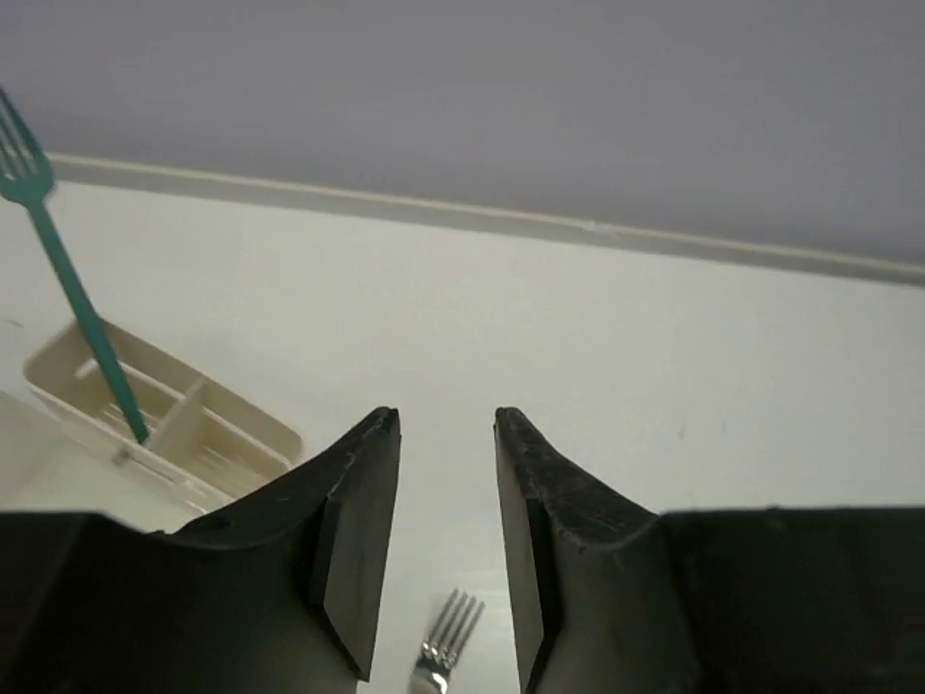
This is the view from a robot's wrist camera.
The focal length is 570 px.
Query: Seen from the camera, does reaching the teal fork @ x=26, y=177 from its left put the hand between the silver fork @ x=460, y=613 and the teal fork @ x=26, y=177?
Result: no
Query: If the teal fork @ x=26, y=177 were perfectly sharp in this shot, would any blur on the silver fork @ x=460, y=613 come from it being in front of the focus or behind the focus?
Result: behind the focus
Query: If the photo were a map with north at the top, would the teal fork @ x=26, y=177 be north of the silver fork @ x=460, y=613?
Result: yes
Query: Which is horizontally closer to the left edge of the image, the teal fork @ x=26, y=177 or the silver fork @ x=460, y=613?
Result: the teal fork
